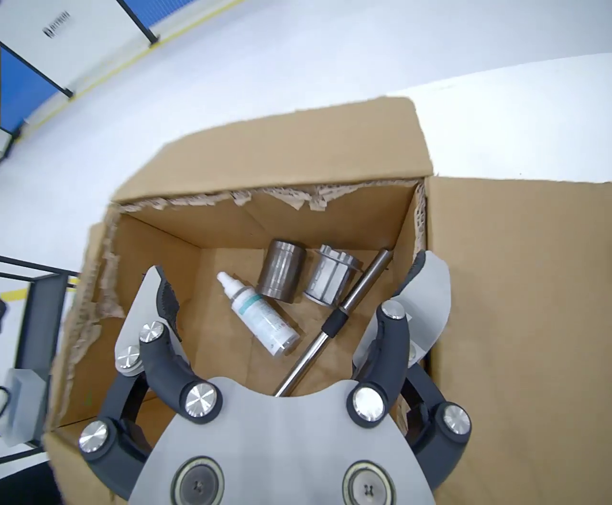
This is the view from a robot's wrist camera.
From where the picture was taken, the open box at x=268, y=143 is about 203 mm away.
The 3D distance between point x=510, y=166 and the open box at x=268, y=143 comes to 307 mm.
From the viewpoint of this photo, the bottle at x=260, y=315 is 273 mm away.
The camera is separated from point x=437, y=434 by 63 mm.
